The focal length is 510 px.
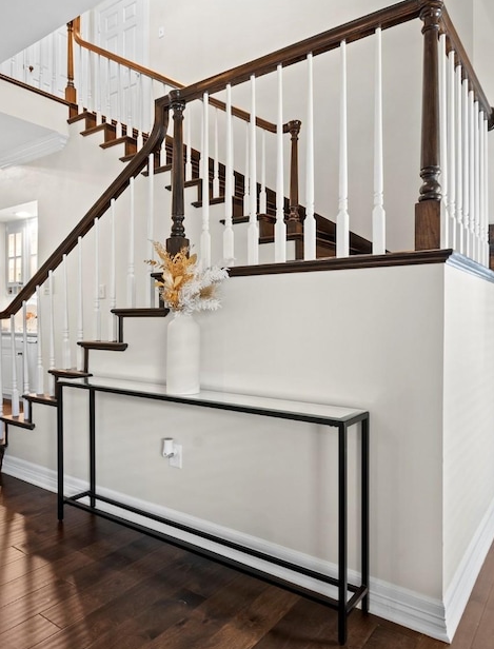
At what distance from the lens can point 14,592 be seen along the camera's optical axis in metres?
1.99

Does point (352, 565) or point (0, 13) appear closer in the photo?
point (352, 565)

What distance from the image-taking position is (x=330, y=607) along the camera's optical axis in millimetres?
1872

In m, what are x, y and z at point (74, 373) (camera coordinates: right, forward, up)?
(-1.02, 2.92, -0.29)

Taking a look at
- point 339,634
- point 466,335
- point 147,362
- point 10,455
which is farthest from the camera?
point 10,455

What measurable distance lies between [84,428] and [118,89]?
365 centimetres

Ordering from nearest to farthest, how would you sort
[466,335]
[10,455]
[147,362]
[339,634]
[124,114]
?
[339,634], [466,335], [147,362], [10,455], [124,114]

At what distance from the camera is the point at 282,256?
85.8 inches

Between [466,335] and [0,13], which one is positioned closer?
[466,335]

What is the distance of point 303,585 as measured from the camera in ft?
6.82

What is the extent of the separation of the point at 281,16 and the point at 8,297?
16.2 ft

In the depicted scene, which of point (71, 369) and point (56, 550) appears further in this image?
point (71, 369)

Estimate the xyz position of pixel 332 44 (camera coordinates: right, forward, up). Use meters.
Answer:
(0.34, 2.04, 1.12)

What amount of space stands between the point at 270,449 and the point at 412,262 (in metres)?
0.96

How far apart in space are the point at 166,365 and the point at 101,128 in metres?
3.11

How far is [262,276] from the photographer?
223cm

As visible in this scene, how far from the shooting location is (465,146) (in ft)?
7.86

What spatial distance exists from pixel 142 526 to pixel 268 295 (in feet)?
4.40

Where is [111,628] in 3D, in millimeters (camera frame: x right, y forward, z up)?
(-485, 1778, -1081)

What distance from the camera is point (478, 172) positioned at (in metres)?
2.69

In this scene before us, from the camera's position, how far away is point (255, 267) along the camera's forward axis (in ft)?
7.33

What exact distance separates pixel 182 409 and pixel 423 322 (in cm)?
121

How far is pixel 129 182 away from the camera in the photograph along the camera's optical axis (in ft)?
9.87
